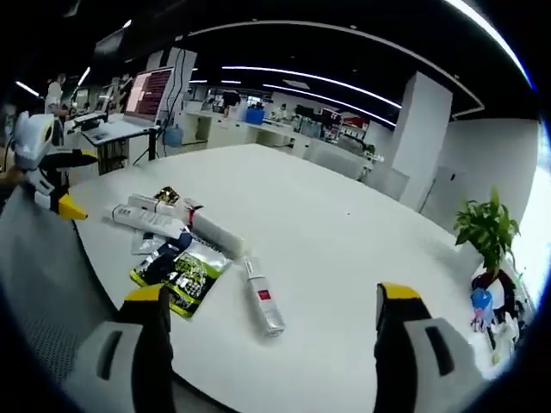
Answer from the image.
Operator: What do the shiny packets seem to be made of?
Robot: They seem to be made of thin plastic or foil.
Operator: What is the distance between the camera and the spot at (167, 195)? (Unit: inches)
Robot: 14.4
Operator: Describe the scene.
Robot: A wide-angle view shows a big table with a cluster of tubes and shiny packets on its left side, and gripper fingers at the bottom edge. Behind it is an open office with desks, a monitor and strip lights on a dark ceiling. A leafy potted plant stands on the right.
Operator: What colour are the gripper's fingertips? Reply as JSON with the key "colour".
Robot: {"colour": "yellow"}
